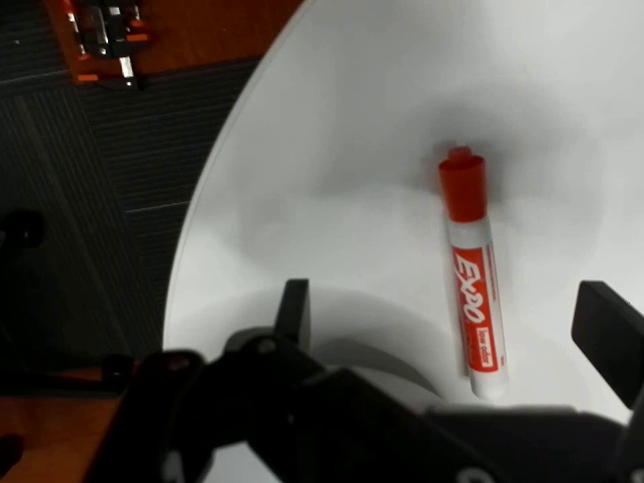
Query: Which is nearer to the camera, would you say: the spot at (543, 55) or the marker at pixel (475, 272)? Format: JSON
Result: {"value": "spot at (543, 55)"}
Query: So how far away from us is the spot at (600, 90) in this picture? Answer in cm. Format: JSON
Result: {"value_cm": 18.2}
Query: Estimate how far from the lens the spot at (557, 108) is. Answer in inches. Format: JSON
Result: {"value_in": 7.3}
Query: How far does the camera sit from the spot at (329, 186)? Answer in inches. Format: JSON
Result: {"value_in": 7.7}
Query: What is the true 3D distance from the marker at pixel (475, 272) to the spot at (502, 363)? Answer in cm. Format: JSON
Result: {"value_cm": 5.5}
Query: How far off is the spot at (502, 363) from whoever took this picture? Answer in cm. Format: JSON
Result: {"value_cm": 22.8}
